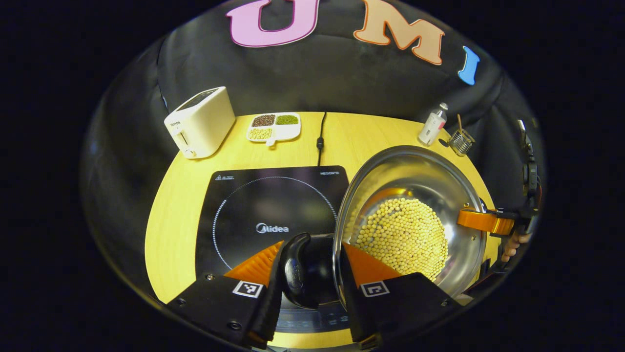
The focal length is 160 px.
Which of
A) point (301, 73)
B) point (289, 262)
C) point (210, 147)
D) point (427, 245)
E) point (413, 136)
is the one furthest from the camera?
point (413, 136)

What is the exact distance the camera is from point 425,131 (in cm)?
39.7

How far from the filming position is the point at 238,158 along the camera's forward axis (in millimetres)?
360

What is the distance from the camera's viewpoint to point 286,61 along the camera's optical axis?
1.111 ft

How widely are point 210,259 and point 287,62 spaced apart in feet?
1.854

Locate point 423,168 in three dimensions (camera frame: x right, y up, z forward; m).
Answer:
(0.163, 0.016, 0.188)

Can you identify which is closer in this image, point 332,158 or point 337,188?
point 337,188

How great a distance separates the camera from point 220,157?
361mm

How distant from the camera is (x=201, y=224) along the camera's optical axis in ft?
0.658

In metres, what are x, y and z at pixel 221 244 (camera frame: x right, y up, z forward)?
(-0.136, -0.112, 0.185)

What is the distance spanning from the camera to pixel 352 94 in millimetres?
447

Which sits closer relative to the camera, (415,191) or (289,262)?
(289,262)

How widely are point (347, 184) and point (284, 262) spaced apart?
0.194 meters

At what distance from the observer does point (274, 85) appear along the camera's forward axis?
417 mm

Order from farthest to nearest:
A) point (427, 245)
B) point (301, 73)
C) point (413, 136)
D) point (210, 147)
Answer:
point (413, 136)
point (301, 73)
point (210, 147)
point (427, 245)

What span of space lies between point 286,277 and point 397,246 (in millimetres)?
158

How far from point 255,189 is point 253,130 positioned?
25.1cm

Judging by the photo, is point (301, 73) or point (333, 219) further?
point (301, 73)

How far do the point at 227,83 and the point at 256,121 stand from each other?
21.4 centimetres

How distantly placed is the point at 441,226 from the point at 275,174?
31.5 cm

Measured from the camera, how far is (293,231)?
0.209 metres

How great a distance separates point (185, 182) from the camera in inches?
12.11

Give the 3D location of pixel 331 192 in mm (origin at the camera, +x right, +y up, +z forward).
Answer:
(32, -27, 254)
